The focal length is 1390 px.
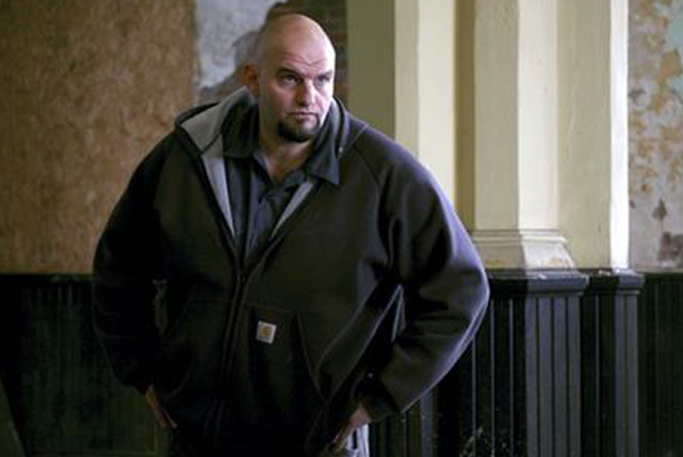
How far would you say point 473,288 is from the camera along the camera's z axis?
2.93m

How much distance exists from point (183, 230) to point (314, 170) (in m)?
0.31

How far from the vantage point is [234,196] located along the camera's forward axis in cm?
293

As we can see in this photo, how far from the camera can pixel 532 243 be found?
4847 millimetres

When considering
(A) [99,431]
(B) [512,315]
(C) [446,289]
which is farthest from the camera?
(A) [99,431]

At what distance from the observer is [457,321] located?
2.91 m

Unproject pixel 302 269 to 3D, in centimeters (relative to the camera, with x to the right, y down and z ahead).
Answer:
(-8, 8, 285)

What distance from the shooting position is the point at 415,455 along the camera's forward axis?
4.71 metres

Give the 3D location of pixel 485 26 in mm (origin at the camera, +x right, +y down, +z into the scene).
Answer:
(502, -704, 4862)

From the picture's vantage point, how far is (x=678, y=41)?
7.45m

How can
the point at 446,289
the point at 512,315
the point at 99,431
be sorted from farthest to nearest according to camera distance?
the point at 99,431 → the point at 512,315 → the point at 446,289

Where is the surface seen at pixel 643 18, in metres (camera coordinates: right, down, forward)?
(1.62, -1.13, 7.47)

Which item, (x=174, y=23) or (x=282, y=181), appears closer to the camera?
(x=282, y=181)

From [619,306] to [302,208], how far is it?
243 cm

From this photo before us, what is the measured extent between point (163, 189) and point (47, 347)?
455cm

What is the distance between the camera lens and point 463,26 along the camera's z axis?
16.1 feet

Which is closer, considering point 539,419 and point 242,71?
point 242,71

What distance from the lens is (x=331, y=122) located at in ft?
9.70

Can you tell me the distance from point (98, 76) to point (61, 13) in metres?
0.40

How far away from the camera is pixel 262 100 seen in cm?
291

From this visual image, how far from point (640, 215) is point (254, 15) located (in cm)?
233

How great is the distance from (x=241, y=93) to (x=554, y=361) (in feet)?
6.89

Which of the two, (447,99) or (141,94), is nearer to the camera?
(447,99)
